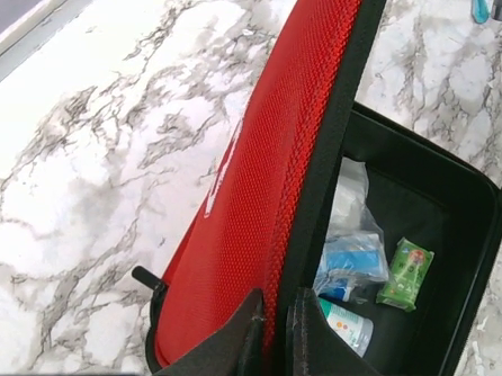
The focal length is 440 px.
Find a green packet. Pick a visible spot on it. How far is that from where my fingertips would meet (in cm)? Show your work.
Where the fingertips would meet: at (279, 299), depth ≈ 14.9 cm
Green packet: at (411, 261), depth ≈ 40.6 cm
Ahead = object depth - fingertip depth = 40.6 - 14.9 = 25.7 cm
Right of the fingertips ≈ 10.9 cm
Down from the fingertips ≈ -0.3 cm
Distance = √(ahead² + right² + down²) = √(25.7² + 10.9² + (-0.3)²) = 27.9 cm
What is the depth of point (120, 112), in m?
0.441
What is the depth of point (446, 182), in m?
0.409
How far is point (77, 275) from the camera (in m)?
0.399
